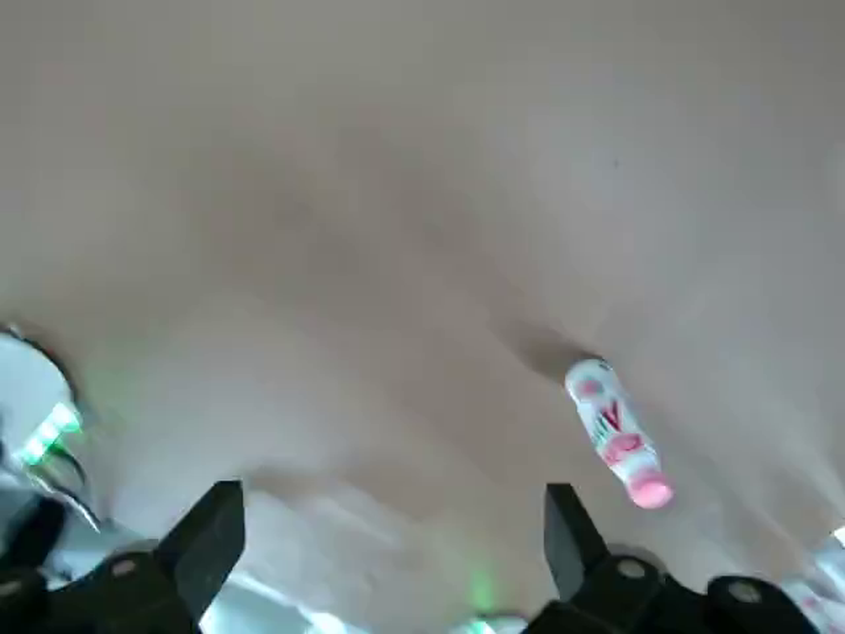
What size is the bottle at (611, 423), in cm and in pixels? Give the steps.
Actual size: about 20.0 cm
Endpoints: (578, 362), (656, 507)
Apparent size = sqrt((656 - 578)^2 + (507 - 362)^2) = 165 px
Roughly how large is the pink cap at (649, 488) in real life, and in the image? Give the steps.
Actual size: about 4.4 cm
Endpoints: (631, 498), (667, 480)
Apparent size = sqrt((667 - 631)^2 + (498 - 480)^2) = 40 px
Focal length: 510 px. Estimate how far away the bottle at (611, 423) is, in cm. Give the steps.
Depth = focal length * actual size / apparent size = 510 * 20.0 / 165 = 61.8 cm
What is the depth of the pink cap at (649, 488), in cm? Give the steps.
Depth = focal length * actual size / apparent size = 510 * 4.4 / 40 = 56.1 cm
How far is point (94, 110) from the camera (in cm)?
47.3
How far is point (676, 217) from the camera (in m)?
0.58
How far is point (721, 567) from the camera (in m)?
1.06
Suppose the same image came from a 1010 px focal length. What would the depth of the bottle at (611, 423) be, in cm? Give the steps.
Depth = focal length * actual size / apparent size = 1010 * 20.0 / 165 = 122.4 cm
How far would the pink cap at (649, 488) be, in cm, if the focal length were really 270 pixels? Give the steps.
Depth = focal length * actual size / apparent size = 270 * 4.4 / 40 = 29.7 cm
